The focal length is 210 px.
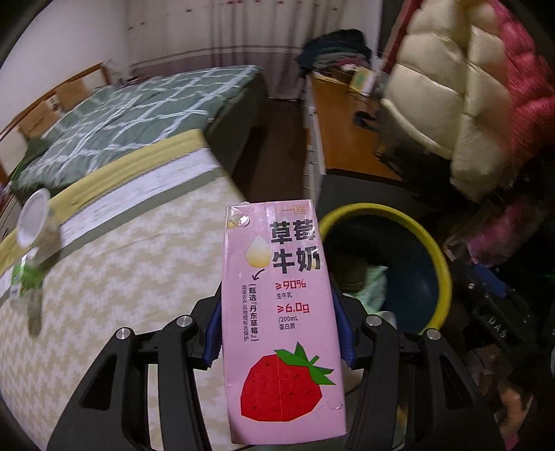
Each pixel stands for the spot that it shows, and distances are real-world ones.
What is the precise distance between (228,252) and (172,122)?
884mm

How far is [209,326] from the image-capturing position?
7.5 centimetres

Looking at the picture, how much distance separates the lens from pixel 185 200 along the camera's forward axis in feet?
0.820

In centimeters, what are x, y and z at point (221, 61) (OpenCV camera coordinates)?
(-70.8, -217.7, 208.6)

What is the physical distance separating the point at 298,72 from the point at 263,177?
69.94 inches

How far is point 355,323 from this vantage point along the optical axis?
0.077 metres

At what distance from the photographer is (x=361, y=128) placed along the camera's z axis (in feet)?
2.628

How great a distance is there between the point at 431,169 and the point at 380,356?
1.527 feet

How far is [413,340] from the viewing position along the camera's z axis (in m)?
0.064

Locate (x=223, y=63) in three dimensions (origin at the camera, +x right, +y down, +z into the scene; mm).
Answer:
(-681, -2155, 2105)

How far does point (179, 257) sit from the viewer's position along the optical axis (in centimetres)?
20.4

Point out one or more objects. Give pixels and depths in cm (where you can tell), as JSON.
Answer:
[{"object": "white cup", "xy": [33, 222]}, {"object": "pink strawberry milk carton", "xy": [281, 312], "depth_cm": 8.3}, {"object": "green-labelled plastic bottle", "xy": [29, 278]}, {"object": "yellow-rimmed dark bin", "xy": [430, 242], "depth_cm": 28.8}, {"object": "table", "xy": [138, 264], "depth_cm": 19.5}, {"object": "green quilt", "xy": [138, 111], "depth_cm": 92.3}]

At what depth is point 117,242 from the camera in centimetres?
20.8

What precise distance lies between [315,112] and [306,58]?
1.354m

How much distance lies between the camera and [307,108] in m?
1.548

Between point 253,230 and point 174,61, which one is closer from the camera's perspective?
point 253,230

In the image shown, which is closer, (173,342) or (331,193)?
(173,342)

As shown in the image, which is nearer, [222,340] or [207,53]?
[222,340]
